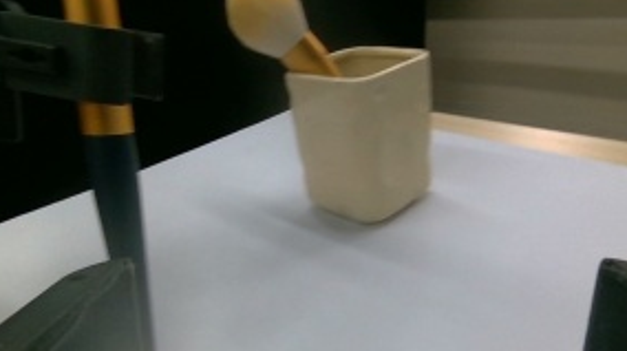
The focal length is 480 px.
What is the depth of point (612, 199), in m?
0.337
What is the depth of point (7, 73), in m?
0.152
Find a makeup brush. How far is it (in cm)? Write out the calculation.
Location: (270, 29)
Opposite edges: (251, 47), (305, 18)
Apparent size = √((305 - 251)² + (47 - 18)²) = 61 px
Real size ≈ 4.1 cm
Distance from the camera = focal length × real size / apparent size = 480 × 4.1 / 61 = 32.3 cm
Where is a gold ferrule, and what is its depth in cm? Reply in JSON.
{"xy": [91, 5], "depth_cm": 16.1}
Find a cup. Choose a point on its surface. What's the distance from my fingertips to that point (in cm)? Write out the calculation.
Where the fingertips would meet: pixel (356, 272), depth ≈ 11.2 cm
Cup: pixel (360, 113), depth ≈ 30.5 cm
Ahead = object depth - fingertip depth = 30.5 - 11.2 = 19.3 cm
Right of the fingertips ≈ 1.8 cm
Down from the fingertips ≈ -8.9 cm
Total distance = √(ahead² + right² + down²) = √(19.3² + 1.8² + (-8.9)²) = 21.3 cm
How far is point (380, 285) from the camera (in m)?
0.294
